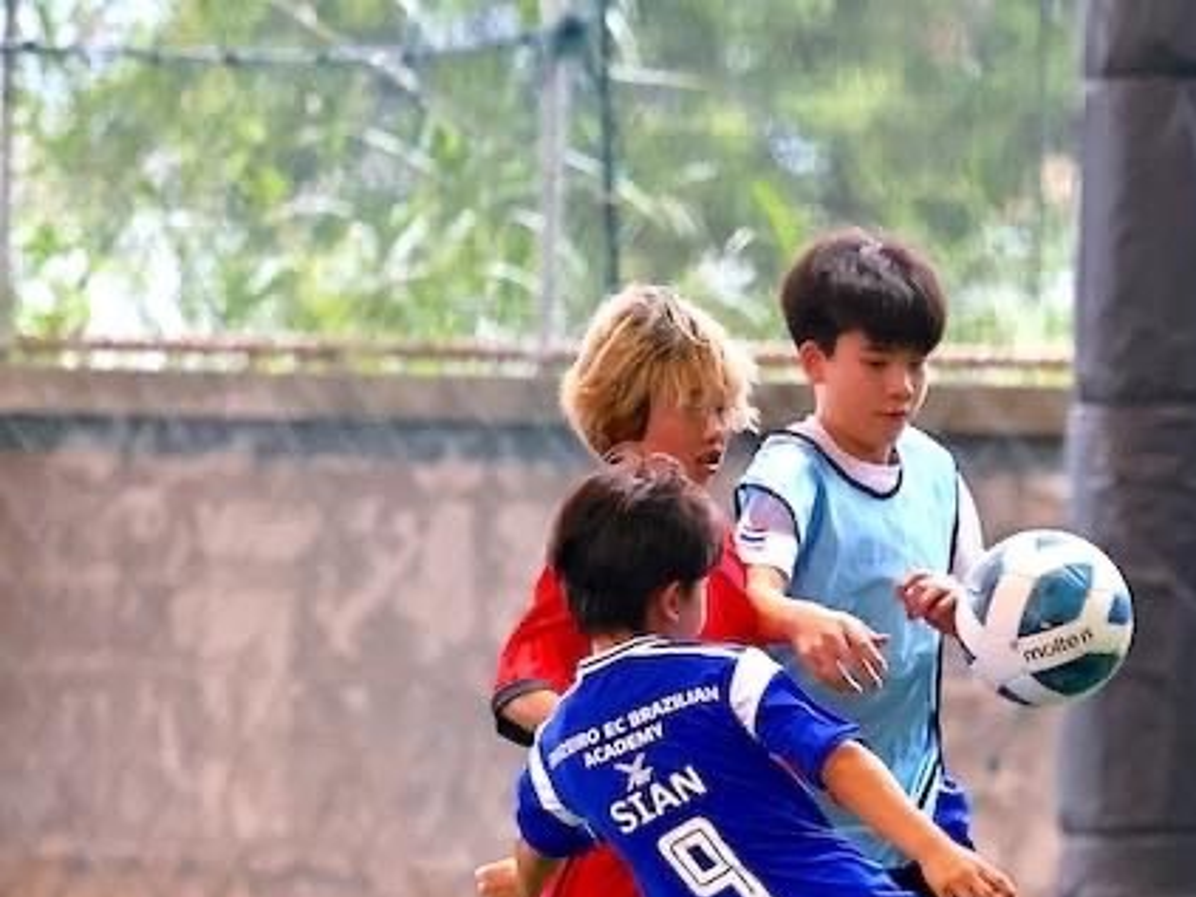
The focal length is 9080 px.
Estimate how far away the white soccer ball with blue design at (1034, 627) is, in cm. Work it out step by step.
Edge pixels: (955, 617), (1134, 617)
True span ~ 22.8 cm
Apparent span = 1134 - 955 = 179 px
Distance = focal length * true span / apparent span = 9080 * 22.8 / 179 = 1156.6 cm
